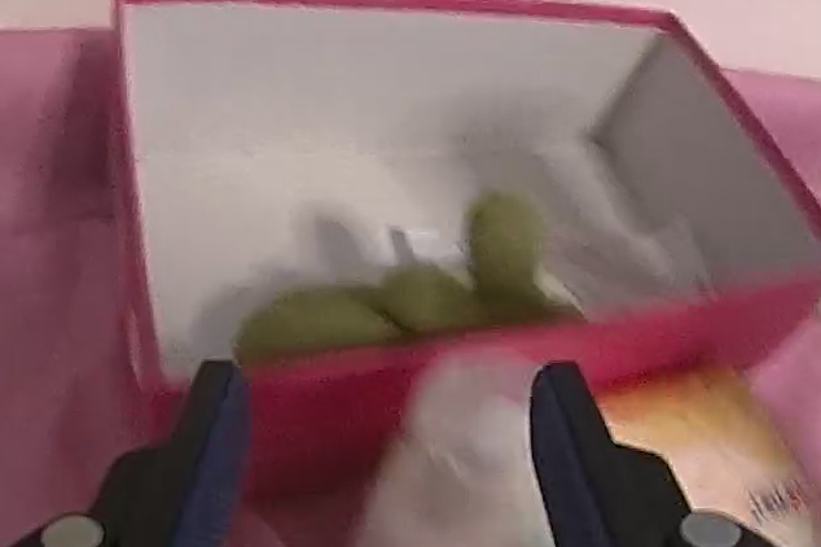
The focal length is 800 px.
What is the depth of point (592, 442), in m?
0.088
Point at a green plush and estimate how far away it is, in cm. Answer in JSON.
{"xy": [306, 320], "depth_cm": 26.0}
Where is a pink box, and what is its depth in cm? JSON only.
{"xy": [292, 134], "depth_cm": 37.4}
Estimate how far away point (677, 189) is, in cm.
39.8
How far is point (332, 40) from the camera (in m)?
0.343
